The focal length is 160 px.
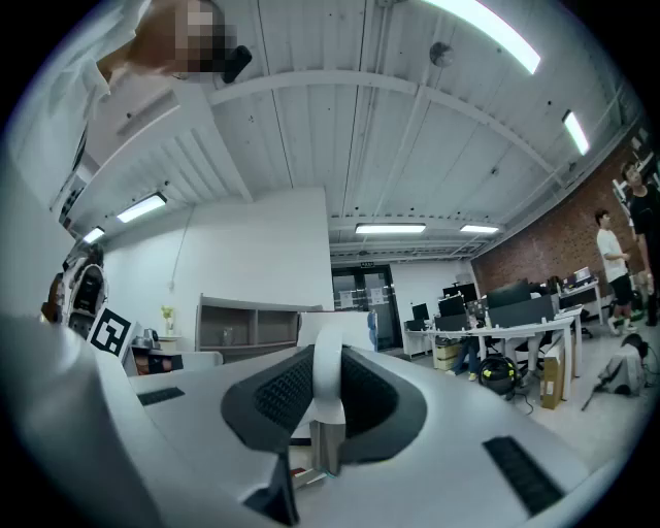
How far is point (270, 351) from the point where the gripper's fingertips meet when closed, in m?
1.059

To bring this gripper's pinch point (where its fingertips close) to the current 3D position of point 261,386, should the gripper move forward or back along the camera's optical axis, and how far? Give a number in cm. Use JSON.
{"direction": "back", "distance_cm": 4.9}

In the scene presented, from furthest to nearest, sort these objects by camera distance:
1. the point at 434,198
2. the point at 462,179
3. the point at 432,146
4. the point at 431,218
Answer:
the point at 431,218 > the point at 434,198 > the point at 462,179 > the point at 432,146

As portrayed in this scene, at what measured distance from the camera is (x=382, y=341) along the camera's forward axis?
3739 millimetres

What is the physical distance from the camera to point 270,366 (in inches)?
2.84

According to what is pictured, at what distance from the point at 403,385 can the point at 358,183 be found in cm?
224.7

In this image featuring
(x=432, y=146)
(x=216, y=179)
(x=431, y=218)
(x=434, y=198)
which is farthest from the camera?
(x=431, y=218)

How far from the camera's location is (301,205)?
5.956 feet

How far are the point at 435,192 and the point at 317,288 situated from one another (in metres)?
2.367

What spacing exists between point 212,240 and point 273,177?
1.082 metres

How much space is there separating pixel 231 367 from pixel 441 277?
5.381 m

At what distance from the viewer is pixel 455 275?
4.180 metres

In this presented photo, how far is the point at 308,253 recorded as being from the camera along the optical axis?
159.0cm

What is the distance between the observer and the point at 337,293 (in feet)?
13.816

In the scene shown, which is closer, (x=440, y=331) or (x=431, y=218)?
(x=440, y=331)

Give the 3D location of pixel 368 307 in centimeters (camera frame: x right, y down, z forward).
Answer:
(103.1, 114.0, 406.7)

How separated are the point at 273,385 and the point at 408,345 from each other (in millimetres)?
4555

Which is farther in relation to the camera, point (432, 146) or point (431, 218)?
point (431, 218)

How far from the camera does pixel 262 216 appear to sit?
1756 millimetres

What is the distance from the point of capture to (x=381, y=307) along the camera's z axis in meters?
4.053

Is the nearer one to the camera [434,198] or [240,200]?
[240,200]

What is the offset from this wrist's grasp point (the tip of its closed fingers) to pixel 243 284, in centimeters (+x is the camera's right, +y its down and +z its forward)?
(-86.9, 13.4, 134.8)

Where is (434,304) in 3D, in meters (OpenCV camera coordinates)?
(2.978, 1.118, 3.911)

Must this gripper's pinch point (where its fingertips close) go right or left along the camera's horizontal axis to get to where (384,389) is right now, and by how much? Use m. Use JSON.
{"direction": "right", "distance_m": 0.033}

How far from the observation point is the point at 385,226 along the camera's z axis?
7.219ft

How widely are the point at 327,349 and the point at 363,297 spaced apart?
4243 mm

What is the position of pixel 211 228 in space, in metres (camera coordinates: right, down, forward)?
(-1.524, -0.480, 1.695)
